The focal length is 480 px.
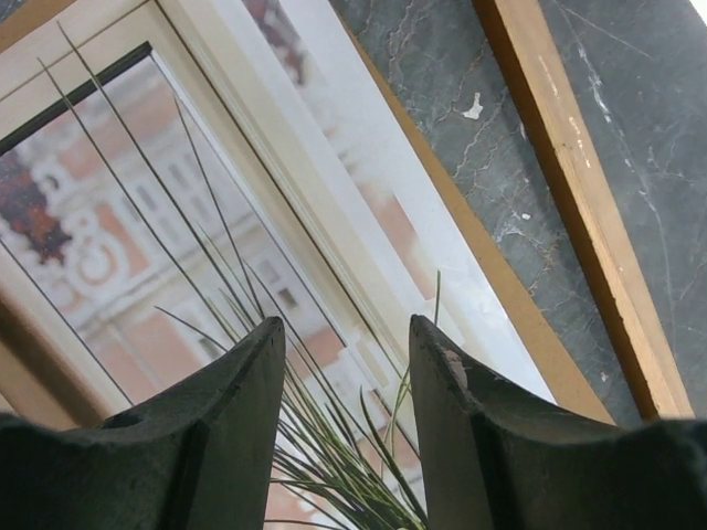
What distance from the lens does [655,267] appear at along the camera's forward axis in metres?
0.218

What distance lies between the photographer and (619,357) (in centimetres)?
22.6

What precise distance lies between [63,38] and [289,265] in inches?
4.99

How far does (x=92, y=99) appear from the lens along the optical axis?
0.190 meters

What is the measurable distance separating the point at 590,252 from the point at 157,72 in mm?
197

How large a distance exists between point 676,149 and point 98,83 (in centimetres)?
24.4

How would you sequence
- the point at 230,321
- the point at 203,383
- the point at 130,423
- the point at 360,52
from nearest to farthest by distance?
the point at 130,423, the point at 203,383, the point at 360,52, the point at 230,321

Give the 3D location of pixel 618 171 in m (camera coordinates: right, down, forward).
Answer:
(0.114, -0.040, 0.206)

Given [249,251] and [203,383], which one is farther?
[249,251]

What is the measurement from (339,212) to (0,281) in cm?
15.1

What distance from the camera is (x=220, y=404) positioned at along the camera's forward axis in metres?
0.080

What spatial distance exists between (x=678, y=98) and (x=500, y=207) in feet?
0.285

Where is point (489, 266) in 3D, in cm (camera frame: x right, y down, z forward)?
(6.1, 0.1, 21.3)

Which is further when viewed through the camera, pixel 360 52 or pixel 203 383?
pixel 360 52

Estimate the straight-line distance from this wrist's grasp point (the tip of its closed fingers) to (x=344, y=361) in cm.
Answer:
7.5

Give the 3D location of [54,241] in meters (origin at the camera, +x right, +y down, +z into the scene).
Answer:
(-0.128, -0.010, 0.202)

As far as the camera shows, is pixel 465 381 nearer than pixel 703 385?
Yes

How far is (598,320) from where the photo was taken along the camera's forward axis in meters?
0.223

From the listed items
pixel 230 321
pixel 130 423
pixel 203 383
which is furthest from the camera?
pixel 230 321

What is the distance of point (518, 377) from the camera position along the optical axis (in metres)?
0.224

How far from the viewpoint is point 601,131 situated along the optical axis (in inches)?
7.98

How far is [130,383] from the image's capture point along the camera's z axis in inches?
8.55

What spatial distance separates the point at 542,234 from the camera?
0.213 m

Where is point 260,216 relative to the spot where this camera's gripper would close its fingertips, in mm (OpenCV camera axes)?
(-37, -39, 53)

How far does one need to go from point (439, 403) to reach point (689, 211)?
0.185 m

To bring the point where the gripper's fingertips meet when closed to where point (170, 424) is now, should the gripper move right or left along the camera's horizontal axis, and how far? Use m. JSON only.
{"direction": "left", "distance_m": 0.024}

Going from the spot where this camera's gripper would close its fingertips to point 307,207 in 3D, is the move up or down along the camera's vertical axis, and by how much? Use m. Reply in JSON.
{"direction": "up", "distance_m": 0.044}
